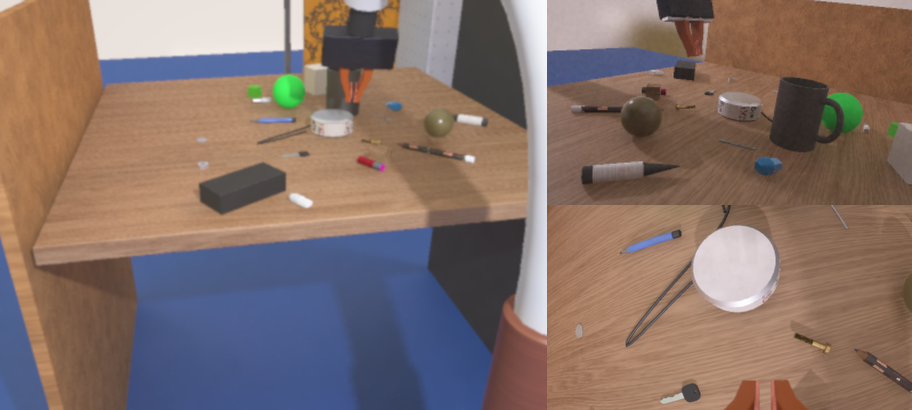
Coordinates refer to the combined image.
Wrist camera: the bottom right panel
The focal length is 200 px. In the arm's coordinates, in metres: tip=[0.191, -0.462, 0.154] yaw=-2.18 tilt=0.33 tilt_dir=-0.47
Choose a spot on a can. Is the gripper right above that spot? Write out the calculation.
Can: at (736, 267)
Going straight down, the gripper lands at: (769, 371)
Offset right in the image ≈ -0.027 m
Offset up in the image ≈ 0.096 m
Image right, in the arm's axes = (cos(yaw), sin(yaw)) = (cos(-2.18), sin(-2.18)) = (-0.572, -0.820)
Image up, in the arm's axes = (-sin(yaw), cos(yaw)) = (0.820, -0.572)
Move = offset right * image right + offset up * image up = -0.027 * (-0.572, -0.820) + 0.096 * (0.820, -0.572) = (0.094, -0.033) m
Goal = tip + move = (0.191, -0.462) + (0.094, -0.033) = (0.285, -0.495) m
Distance to move = sqrt(0.094^2 + (-0.033)^2) = 0.100 m
Lined up (within 0.02 m)? 0.100 >= 0.02, so no
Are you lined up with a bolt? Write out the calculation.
Bolt: at (814, 343)
Going straight down, the gripper lands at: (769, 371)
Offset right in the image ≈ 0.044 m
Offset up in the image ≈ 0.027 m
Image right, in the arm's axes = (cos(yaw), sin(yaw)) = (cos(-2.18), sin(-2.18)) = (-0.572, -0.820)
Image up, in the arm's axes = (-sin(yaw), cos(yaw)) = (0.820, -0.572)
Move = offset right * image right + offset up * image up = 0.044 * (-0.572, -0.820) + 0.027 * (0.820, -0.572) = (-0.003, -0.052) m
Goal = tip + move = (0.191, -0.462) + (-0.003, -0.052) = (0.188, -0.514) m
Distance to move = sqrt((-0.003)^2 + (-0.052)^2) = 0.052 m
Lined up (within 0.02 m)? 0.052 >= 0.02, so no
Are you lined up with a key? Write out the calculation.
Key: at (685, 394)
Going straight down, the gripper lands at: (769, 371)
Offset right in the image ≈ -0.090 m
Offset up in the image ≈ -0.027 m
Image right, in the arm's axes = (cos(yaw), sin(yaw)) = (cos(-2.18), sin(-2.18)) = (-0.572, -0.820)
Image up, in the arm's axes = (-sin(yaw), cos(yaw)) = (0.820, -0.572)
Move = offset right * image right + offset up * image up = -0.090 * (-0.572, -0.820) + (-0.027) * (0.820, -0.572) = (0.029, 0.089) m
Goal = tip + move = (0.191, -0.462) + (0.029, 0.089) = (0.220, -0.373) m
Distance to move = sqrt(0.029^2 + 0.089^2) = 0.094 m
Lined up (within 0.02 m)? 0.094 >= 0.02, so no
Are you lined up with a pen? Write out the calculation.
Pen: at (653, 241)
Going straight down, the gripper lands at: (769, 371)
Offset right in the image ≈ -0.139 m
Offset up in the image ≈ 0.154 m
Image right, in the arm's axes = (cos(yaw), sin(yaw)) = (cos(-2.18), sin(-2.18)) = (-0.572, -0.820)
Image up, in the arm's axes = (-sin(yaw), cos(yaw)) = (0.820, -0.572)
Move = offset right * image right + offset up * image up = -0.139 * (-0.572, -0.820) + 0.154 * (0.820, -0.572) = (0.206, 0.026) m
Goal = tip + move = (0.191, -0.462) + (0.206, 0.026) = (0.397, -0.436) m
Distance to move = sqrt(0.206^2 + 0.026^2) = 0.208 m
Lined up (within 0.02 m)? 0.208 >= 0.02, so no
